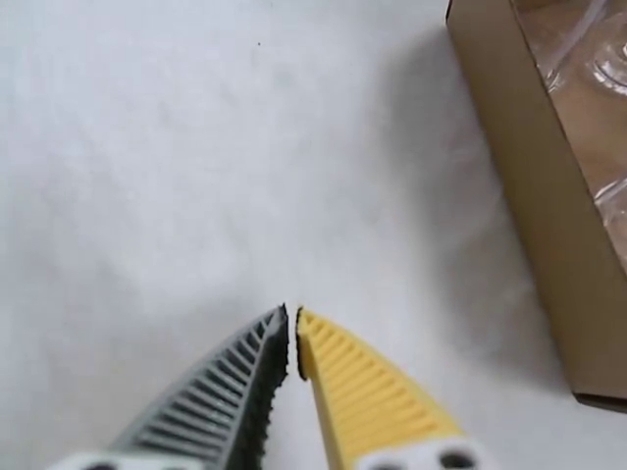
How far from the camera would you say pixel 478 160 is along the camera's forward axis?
0.561 feet

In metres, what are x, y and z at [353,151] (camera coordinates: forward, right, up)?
(0.174, 0.016, 0.033)

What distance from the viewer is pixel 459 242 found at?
0.528 ft

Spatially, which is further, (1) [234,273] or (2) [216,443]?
(1) [234,273]

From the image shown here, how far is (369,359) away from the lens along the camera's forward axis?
10.7 centimetres

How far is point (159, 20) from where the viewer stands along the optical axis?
0.200 metres

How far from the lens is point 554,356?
0.148 meters

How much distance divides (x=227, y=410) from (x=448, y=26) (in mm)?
175

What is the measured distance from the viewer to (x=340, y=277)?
158 millimetres

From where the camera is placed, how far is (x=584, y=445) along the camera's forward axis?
13.7 centimetres

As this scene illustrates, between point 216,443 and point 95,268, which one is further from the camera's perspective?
point 95,268

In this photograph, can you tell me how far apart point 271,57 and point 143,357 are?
0.427 ft

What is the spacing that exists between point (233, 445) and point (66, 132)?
15.6 cm

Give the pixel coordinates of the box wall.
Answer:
(545,185)

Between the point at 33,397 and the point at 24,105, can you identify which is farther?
the point at 24,105

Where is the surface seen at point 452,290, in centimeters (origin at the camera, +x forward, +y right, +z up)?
(15.6, 4.9, -2.0)

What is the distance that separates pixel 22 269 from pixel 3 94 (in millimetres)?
83

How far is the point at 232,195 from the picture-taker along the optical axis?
0.170 meters
